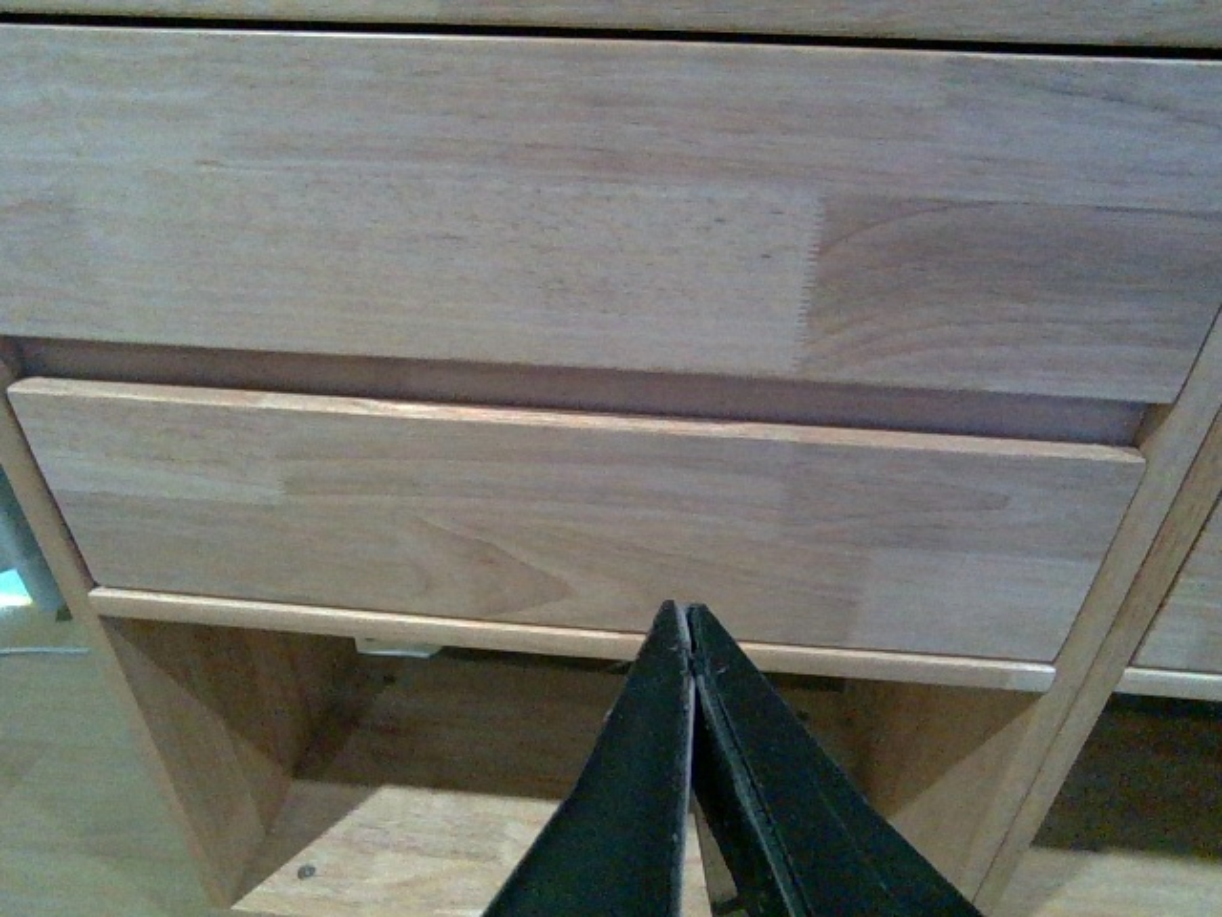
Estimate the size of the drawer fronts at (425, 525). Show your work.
Actual size ~ 54.5 cm
Endpoints: (58, 501), (1097, 570)
Size in the image = sqrt((1097 - 58)**2 + (570 - 501)**2) = 1041 px
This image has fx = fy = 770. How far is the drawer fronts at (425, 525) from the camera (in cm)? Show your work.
Distance = focal length * actual size / size in the image = 770 * 54.5 / 1041 = 40.3 cm
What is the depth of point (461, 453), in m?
0.371
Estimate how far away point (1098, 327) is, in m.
0.310
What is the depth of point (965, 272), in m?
0.302
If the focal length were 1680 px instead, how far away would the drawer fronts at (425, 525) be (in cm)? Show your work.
Distance = focal length * actual size / size in the image = 1680 * 54.5 / 1041 = 88.0 cm
